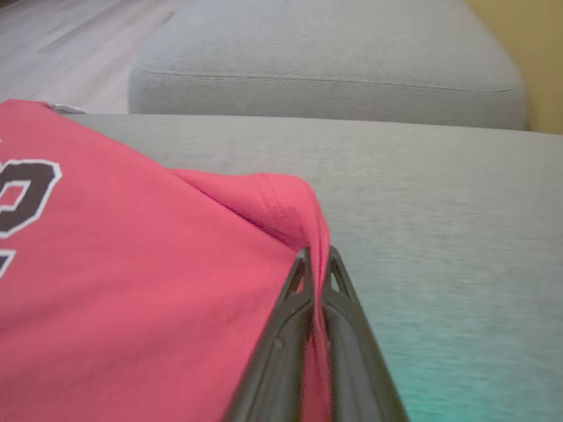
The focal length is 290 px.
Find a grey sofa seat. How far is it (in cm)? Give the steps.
Position in the image: (383, 58)
Edge pixels: (144, 47), (512, 63)
Apparent size = √((512 - 144)² + (63 - 47)²) = 368 px
Real size ≈ 48.1 cm
Distance = focal length × real size / apparent size = 290 × 48.1 / 368 = 37.9 cm
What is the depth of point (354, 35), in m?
0.36
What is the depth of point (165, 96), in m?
0.37
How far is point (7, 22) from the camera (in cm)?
151.2
